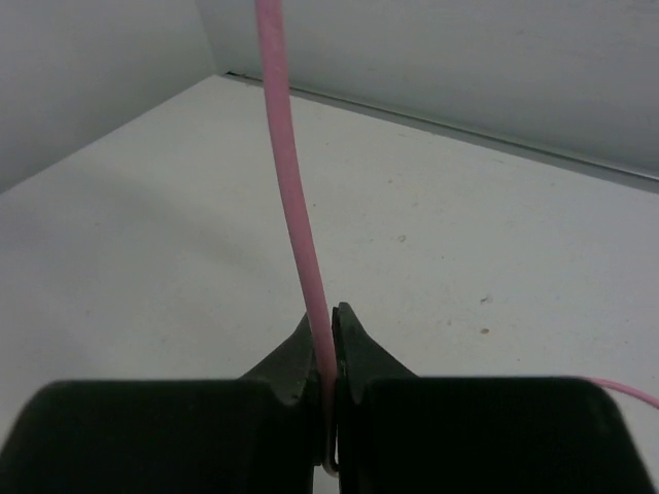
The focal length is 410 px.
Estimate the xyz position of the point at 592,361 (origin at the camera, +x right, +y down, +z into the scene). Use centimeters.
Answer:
(16.5, 7.2, 25.6)

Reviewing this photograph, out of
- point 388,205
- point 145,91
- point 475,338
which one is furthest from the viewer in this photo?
point 145,91

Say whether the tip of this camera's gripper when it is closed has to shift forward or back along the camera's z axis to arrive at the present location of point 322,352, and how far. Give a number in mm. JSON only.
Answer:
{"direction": "back", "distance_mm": 53}

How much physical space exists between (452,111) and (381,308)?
32.4cm

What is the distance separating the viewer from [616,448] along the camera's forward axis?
0.030 metres

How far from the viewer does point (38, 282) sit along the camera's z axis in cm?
38.0

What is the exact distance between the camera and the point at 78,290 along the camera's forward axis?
1.197ft

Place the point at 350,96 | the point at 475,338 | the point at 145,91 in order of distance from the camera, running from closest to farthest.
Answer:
the point at 475,338
the point at 350,96
the point at 145,91

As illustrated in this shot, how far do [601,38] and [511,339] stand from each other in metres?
0.301

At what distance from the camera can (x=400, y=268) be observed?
0.331 metres

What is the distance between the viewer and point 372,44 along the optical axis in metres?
0.531

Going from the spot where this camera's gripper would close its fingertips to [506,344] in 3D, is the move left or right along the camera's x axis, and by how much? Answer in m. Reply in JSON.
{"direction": "right", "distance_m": 0.118}

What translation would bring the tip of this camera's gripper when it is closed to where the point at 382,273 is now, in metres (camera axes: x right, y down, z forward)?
(0.041, -0.004, 0.181)

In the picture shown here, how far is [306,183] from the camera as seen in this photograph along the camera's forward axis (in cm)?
42.7

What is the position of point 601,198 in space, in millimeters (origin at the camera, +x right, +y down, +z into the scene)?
(237, -46, 355)

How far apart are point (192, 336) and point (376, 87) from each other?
16.80 inches

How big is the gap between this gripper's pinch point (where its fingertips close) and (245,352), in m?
0.170

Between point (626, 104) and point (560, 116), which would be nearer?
point (626, 104)

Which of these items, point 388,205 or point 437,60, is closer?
point 388,205

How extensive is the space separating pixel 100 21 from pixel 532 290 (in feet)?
2.284

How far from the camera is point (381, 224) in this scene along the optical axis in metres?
0.369

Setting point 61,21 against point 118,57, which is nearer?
point 61,21

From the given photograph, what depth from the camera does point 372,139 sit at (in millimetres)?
469

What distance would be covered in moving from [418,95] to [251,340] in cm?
39.6

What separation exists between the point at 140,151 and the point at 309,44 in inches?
11.38

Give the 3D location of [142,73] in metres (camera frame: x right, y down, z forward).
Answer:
(-0.323, -0.297, 0.676)

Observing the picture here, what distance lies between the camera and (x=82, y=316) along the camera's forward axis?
0.344 meters
